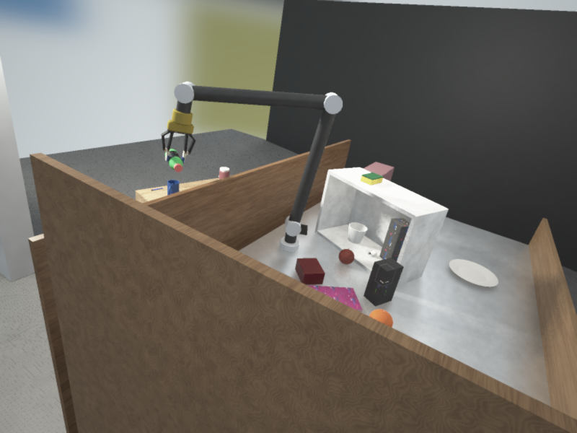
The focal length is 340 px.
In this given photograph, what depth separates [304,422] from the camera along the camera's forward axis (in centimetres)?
47.7

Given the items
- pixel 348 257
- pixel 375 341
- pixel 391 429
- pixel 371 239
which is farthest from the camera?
pixel 371 239

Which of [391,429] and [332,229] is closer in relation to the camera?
[391,429]

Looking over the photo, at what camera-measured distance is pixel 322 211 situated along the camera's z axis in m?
1.663

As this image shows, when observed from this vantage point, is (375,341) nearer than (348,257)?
Yes

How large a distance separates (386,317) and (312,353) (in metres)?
0.755

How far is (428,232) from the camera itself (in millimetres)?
1343

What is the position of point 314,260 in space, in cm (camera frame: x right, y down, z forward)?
(10.6, 17.9, 137.9)

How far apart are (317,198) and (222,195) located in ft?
3.270

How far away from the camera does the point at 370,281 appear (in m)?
1.270

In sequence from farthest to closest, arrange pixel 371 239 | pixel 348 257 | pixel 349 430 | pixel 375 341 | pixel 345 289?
pixel 371 239 → pixel 348 257 → pixel 345 289 → pixel 349 430 → pixel 375 341

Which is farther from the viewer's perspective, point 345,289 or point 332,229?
point 332,229

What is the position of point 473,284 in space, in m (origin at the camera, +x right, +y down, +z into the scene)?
(0.819, 0.302, 1.510)

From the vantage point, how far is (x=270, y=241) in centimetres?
156.9

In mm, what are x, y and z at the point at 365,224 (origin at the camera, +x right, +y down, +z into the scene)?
(388, 38, 1724)

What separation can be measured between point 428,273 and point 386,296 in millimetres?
370

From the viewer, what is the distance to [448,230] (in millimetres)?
2008

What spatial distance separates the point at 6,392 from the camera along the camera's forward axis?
1.665 metres

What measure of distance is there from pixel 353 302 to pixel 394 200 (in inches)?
17.12

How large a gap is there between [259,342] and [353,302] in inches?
32.88

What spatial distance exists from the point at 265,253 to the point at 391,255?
55.3cm

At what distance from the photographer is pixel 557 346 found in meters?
1.091

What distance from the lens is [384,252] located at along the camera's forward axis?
5.036 ft
